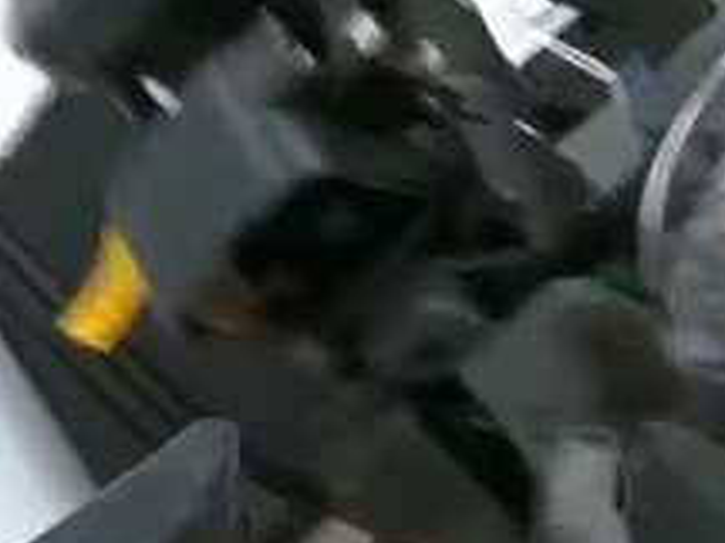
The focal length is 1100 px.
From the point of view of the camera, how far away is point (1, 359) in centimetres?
314.9

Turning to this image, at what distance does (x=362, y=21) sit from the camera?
236 millimetres

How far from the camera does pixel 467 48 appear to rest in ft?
0.877

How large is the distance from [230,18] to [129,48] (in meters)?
0.024

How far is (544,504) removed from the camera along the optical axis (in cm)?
20.4

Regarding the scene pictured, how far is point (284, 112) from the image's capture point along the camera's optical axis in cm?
20.1

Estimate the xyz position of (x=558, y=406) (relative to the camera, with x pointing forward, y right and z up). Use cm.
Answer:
(20.2, 3.6, -2.5)

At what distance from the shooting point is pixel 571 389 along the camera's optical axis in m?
0.201

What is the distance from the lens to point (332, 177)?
0.654 feet

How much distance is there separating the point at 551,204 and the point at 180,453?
15.2 cm

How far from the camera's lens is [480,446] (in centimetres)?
21.9

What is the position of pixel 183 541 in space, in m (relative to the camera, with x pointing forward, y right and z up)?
(0.080, -0.013, -0.020)

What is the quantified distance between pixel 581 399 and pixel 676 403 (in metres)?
0.023

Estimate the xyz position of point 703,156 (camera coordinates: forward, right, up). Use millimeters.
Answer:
(206, 64, 21)

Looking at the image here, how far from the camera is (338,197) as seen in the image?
20.5 cm

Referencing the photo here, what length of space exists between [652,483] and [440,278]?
4.88 inches
